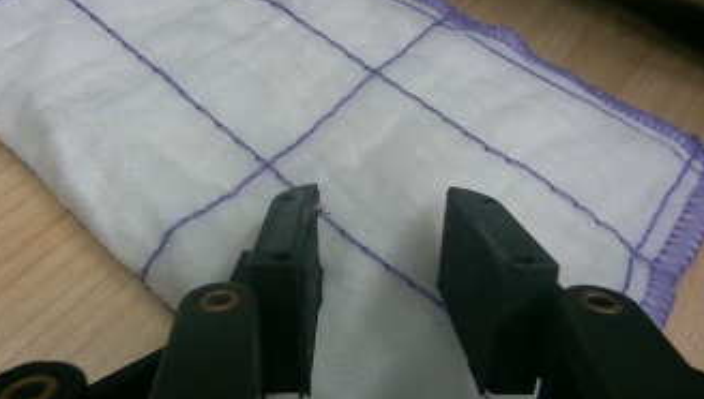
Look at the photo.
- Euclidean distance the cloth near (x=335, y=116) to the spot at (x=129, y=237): 65 mm
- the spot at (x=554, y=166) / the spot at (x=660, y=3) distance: 108 mm
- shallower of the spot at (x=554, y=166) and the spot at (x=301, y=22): the spot at (x=554, y=166)
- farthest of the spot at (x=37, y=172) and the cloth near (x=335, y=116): the cloth near (x=335, y=116)
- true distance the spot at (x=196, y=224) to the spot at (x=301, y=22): 83 mm
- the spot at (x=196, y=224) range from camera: 110 mm
